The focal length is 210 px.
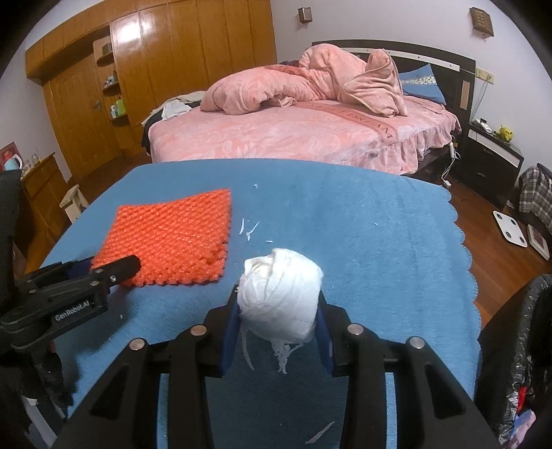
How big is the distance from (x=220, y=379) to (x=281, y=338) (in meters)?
0.05

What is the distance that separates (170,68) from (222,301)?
120.53 inches

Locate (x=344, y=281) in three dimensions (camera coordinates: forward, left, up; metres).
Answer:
(0.150, -0.050, -0.034)

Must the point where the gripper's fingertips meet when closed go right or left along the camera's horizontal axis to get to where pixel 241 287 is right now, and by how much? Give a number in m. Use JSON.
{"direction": "left", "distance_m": 0.019}

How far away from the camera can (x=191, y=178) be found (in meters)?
0.29

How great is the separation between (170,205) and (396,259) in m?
0.22

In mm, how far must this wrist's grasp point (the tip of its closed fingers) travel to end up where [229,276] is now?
50

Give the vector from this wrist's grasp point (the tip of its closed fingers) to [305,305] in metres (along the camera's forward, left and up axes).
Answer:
(-0.032, -0.013, 0.003)

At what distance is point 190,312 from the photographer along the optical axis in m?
0.14

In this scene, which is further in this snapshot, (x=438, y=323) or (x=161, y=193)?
(x=161, y=193)

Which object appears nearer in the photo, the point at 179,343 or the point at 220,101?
the point at 179,343

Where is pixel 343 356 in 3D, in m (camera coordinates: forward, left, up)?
(0.064, -0.024, -0.043)

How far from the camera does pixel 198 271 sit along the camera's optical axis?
156mm

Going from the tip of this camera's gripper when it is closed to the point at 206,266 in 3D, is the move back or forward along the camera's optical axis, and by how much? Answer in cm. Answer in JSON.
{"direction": "forward", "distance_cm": 2.9}

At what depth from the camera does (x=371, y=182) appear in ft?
0.78

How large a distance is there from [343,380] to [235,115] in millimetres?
906

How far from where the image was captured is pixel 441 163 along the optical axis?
3.264 ft

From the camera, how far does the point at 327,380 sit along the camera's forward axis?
0.10m

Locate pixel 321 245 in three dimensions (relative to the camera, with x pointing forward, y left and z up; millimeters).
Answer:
(177, -38, -8)

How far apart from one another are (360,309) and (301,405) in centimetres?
7.4

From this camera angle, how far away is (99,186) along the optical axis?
1.76m

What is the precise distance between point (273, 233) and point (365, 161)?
533 millimetres

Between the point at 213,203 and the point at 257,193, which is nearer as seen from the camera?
the point at 213,203

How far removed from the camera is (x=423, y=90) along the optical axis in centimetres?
102.7

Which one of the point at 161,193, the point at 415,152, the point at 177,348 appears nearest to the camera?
the point at 177,348

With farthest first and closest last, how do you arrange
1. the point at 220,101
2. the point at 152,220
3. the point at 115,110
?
the point at 115,110, the point at 220,101, the point at 152,220

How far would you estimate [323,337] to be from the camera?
0.08m
